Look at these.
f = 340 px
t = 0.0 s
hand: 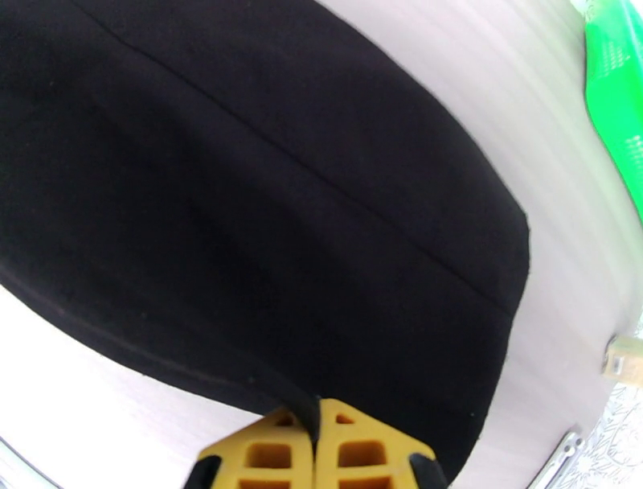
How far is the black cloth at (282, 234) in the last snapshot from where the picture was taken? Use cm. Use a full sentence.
The black cloth at (282, 234) in the last snapshot lies at roughly 15.0 cm from the camera.
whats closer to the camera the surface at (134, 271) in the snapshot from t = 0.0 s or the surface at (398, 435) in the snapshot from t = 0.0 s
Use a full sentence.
Between the surface at (134, 271) in the snapshot from t = 0.0 s and the surface at (398, 435) in the snapshot from t = 0.0 s, the one closer to the camera is the surface at (398, 435) in the snapshot from t = 0.0 s.
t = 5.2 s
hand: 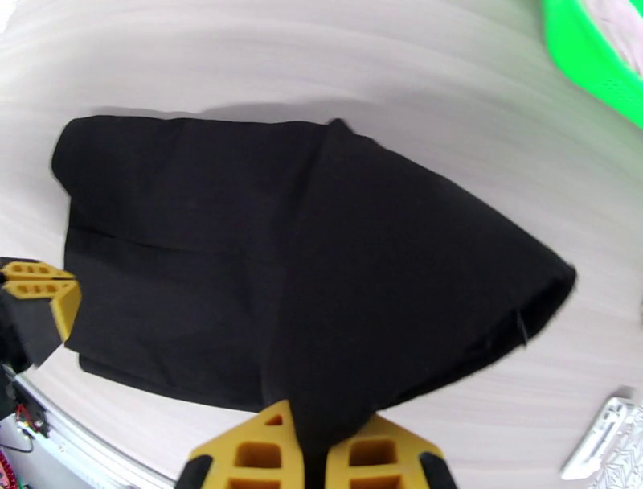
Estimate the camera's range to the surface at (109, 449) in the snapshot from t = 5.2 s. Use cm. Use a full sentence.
The distance from the camera to the surface at (109, 449) in the snapshot from t = 5.2 s is 29.0 cm.
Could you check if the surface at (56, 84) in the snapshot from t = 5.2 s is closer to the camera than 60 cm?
Yes
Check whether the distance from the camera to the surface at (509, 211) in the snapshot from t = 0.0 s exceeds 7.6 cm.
Yes
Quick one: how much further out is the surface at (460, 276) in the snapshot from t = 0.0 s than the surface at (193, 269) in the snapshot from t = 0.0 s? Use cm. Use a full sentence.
Behind the surface at (193, 269) in the snapshot from t = 0.0 s, at a greater camera distance, sits the surface at (460, 276) in the snapshot from t = 0.0 s, by 3.6 cm.
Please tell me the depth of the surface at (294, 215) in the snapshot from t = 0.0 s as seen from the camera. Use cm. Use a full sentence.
Measured from the camera, the surface at (294, 215) in the snapshot from t = 0.0 s is 15.0 cm away.
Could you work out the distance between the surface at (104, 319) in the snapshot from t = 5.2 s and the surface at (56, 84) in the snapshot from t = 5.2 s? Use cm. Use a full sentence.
The real-world distance between the surface at (104, 319) in the snapshot from t = 5.2 s and the surface at (56, 84) in the snapshot from t = 5.2 s is approximately 26.5 cm.
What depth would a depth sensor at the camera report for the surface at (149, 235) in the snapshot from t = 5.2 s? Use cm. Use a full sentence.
Relative to the camera, the surface at (149, 235) in the snapshot from t = 5.2 s sits at a depth of 23.6 cm.
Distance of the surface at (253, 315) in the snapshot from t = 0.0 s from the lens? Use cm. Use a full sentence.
The surface at (253, 315) in the snapshot from t = 0.0 s is at a depth of 14.9 cm.
